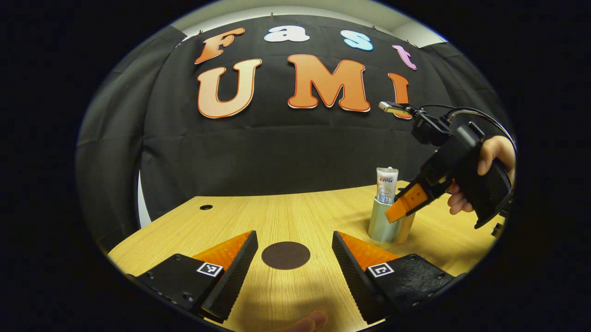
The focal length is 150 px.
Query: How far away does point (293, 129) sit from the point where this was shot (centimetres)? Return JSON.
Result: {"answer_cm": 56.7}
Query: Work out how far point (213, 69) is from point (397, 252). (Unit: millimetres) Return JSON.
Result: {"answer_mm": 960}
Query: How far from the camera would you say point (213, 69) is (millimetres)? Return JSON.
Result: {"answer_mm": 449}
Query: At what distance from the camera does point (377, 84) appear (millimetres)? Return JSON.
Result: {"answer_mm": 539}
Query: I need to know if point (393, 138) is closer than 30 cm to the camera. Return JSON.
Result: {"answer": false}
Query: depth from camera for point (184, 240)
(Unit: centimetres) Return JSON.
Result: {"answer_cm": 26.0}
